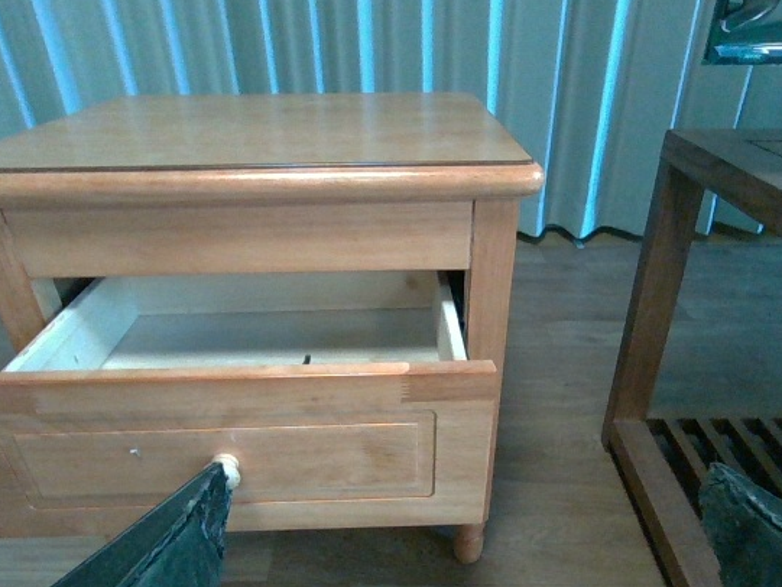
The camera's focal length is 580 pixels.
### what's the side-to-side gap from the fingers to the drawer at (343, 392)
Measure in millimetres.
left: 50mm

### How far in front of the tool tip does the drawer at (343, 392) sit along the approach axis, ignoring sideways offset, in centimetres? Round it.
23cm

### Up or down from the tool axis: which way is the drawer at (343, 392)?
down

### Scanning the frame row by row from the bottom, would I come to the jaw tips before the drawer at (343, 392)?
yes

